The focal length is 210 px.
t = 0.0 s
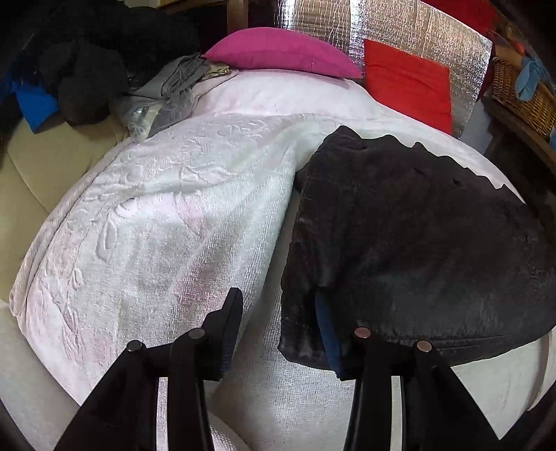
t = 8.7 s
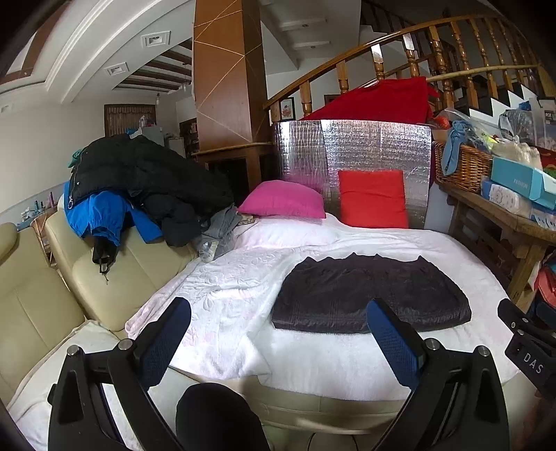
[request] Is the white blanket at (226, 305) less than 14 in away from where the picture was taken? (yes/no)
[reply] No
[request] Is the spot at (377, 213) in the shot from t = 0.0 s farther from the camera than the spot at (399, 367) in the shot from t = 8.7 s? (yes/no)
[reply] Yes
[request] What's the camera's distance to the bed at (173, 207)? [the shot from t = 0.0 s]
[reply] 8.4 in
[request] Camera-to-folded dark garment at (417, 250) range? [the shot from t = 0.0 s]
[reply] 4.7 in
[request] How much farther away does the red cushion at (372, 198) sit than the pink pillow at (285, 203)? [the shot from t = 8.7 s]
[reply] 6.3 in
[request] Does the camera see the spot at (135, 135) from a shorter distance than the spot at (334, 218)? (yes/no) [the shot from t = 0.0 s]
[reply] No
